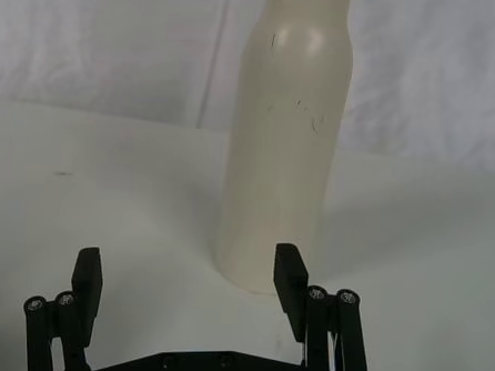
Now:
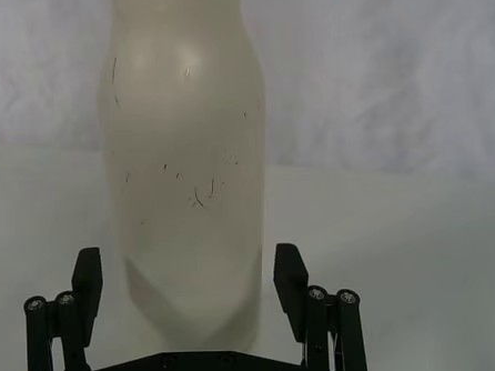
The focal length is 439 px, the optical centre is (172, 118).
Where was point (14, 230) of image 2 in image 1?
[84, 172]
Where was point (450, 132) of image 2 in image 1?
[422, 127]
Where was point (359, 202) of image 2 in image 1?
[355, 172]
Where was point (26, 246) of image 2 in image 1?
[98, 184]
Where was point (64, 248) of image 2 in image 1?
[131, 187]
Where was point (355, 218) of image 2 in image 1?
[354, 182]
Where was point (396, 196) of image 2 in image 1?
[383, 169]
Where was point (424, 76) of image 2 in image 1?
[408, 80]
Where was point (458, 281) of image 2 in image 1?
[431, 224]
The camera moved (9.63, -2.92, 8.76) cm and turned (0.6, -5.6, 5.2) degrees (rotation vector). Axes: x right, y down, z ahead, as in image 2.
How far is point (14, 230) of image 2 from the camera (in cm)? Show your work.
Match in image 1: (84, 172)
Lens distortion: small
Without the rotation = (84, 172) rotated by (-0.6, 5.6, -5.2) degrees = (133, 182)
Disparity in x = 133 - 14 = 119 px
Pixels from centre = 133 - 172 = -39 px
Depth = (focal length * move right - pixels from centre * move ahead) / disparity = (439 * 9.63 - (-39) * 8.76) / 119 = (4227.57 - (-341.64)) / 119 = 4569.21 / 119 = 38.4 cm
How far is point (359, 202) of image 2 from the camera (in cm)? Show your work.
Match in image 1: (355, 172)
Lens distortion: small
Without the rotation = (355, 172) rotated by (-0.6, 5.6, -5.2) degrees = (413, 160)
Disparity in x = 413 - 359 = 54 px
Pixels from centre = 413 - 172 = 241 px
Depth = (focal length * move right - pixels from centre * move ahead) / disparity = (439 * 9.63 - 241 * 8.76) / 54 = (4227.57 - 2111.16) / 54 = 2116.41 / 54 = 39.2 cm
